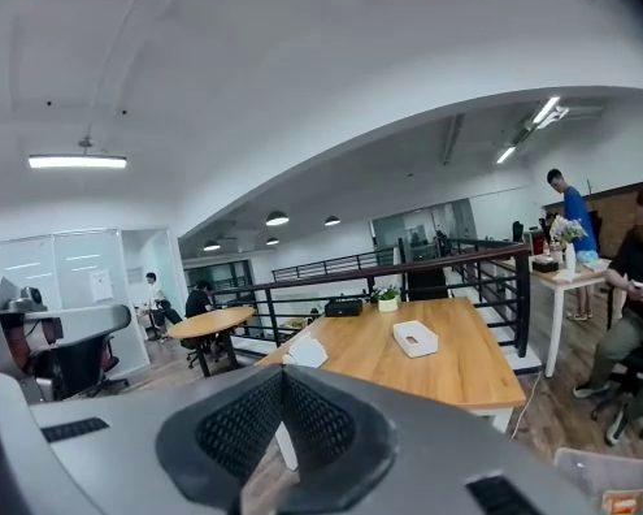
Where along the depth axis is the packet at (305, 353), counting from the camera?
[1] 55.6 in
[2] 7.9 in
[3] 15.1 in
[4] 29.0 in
4
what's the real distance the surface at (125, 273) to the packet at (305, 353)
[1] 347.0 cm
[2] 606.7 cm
1
